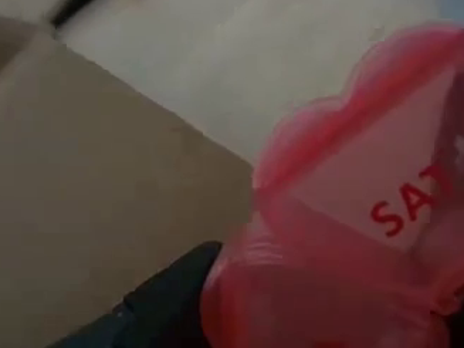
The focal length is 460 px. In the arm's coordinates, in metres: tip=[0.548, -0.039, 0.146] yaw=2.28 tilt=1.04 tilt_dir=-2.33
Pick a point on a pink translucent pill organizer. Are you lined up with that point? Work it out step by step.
Pink translucent pill organizer: pixel (413, 212)
Where the gripper would land, going straight down: (317, 267)
Gap right in the image ≈ 0.020 m
Gap up in the image ≈ -0.009 m, ignoring height (the point only appears above the landing spot because of the viewpoint)
Image right, in the arm's axes = (cos(yaw), sin(yaw)) = (cos(2.28), sin(2.28)) = (-0.651, 0.759)
Image up, in the arm's axes = (-sin(yaw), cos(yaw)) = (-0.759, -0.651)
Move = gap right · image right + gap up · image up = 0.020 · (-0.651, 0.759) + (-0.009) · (-0.759, -0.651) = (-0.006, 0.021) m
Target = tip + move = (0.548, -0.039) + (-0.006, 0.021) = (0.542, -0.018) m
Length of the move = √((-0.006)² + 0.021²) = 0.022 m
Lined up (within 0.02 m)? 0.022 ≥ 0.02, so no
